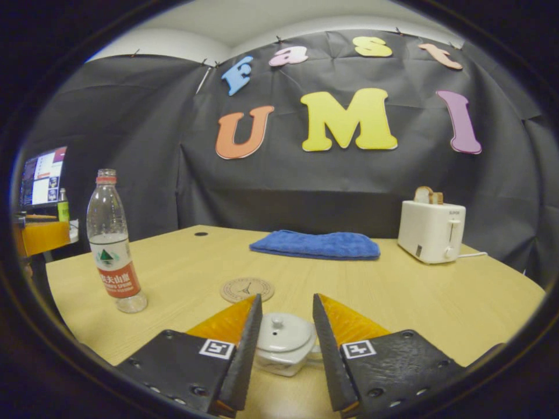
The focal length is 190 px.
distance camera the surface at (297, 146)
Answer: 27.1 in
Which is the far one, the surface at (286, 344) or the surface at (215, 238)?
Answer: the surface at (215, 238)
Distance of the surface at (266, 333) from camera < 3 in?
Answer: no
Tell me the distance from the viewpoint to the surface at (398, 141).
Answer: 20.0 in
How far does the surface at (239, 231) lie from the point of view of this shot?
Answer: 30.5 in
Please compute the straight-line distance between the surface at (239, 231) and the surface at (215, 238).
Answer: 5.5 in
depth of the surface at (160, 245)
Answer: 20.8 in
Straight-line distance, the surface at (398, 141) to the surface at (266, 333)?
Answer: 26.8 in
